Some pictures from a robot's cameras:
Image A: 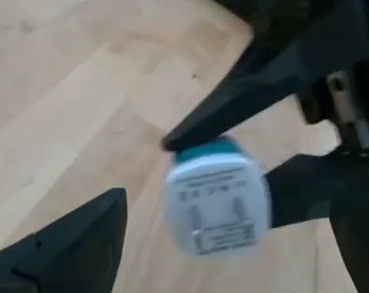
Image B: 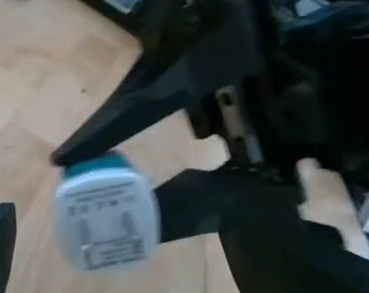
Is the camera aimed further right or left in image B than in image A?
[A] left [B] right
B

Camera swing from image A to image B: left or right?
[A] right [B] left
A

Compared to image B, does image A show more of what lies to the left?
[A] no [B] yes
B

